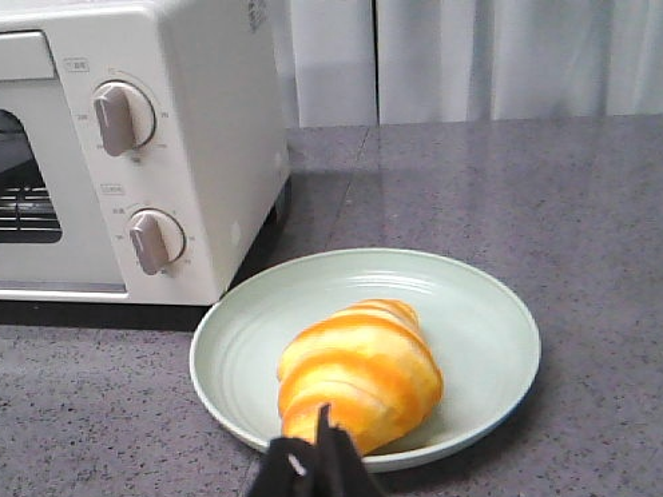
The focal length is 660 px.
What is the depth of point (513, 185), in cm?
57.8
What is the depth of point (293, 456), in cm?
10.3
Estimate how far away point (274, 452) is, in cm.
10.4
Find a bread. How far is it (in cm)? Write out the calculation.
Pixel: (364, 361)
Edges: (280, 415), (427, 347)
Size in pixels = √((427 - 280)² + (415 - 347)²) = 162 px
Real size ≈ 7.6 cm
Depth = focal length · real size / size in pixels = 660 · 7.6 / 162 = 31.0 cm
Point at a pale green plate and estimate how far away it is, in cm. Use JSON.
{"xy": [480, 327], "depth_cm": 39.7}
